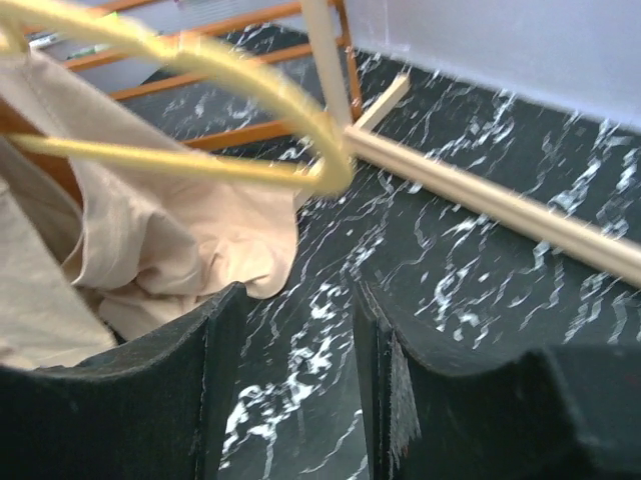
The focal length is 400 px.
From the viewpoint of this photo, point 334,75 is 431 mm away.
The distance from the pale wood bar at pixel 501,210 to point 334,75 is 231 mm.
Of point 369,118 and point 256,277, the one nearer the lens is point 256,277.
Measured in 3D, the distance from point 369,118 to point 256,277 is 264 mm.
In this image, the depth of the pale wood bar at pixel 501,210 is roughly 414 mm.
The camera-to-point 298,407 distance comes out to 383 mm.
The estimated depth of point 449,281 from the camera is 412 mm.
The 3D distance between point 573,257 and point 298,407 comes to 313 mm.
